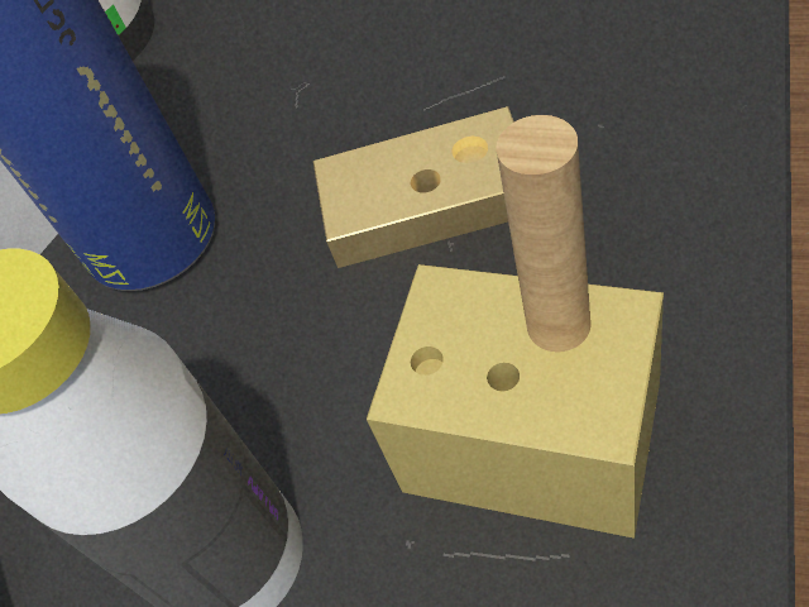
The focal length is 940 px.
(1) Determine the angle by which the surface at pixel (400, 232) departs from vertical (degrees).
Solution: 0 deg
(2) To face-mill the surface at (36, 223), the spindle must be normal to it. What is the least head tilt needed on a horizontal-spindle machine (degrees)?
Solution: 0 deg
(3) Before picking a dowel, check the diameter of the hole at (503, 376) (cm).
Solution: 0.9 centimetres
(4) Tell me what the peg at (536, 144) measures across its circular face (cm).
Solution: 1.7 centimetres
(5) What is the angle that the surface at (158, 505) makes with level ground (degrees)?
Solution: 89 deg
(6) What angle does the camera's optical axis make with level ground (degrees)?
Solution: 53 deg
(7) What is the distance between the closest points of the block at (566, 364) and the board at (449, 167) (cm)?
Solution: 4.6 centimetres
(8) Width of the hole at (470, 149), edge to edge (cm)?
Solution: 1.3 centimetres
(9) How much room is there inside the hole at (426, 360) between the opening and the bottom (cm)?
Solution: 0.7 centimetres
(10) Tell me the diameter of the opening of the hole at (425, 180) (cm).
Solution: 1.1 centimetres
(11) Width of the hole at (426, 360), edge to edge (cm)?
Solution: 0.9 centimetres
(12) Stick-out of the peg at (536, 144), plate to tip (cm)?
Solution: 6.9 centimetres
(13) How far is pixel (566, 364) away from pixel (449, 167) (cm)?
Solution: 11.4 centimetres
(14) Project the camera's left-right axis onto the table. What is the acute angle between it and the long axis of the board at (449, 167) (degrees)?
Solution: 10 deg
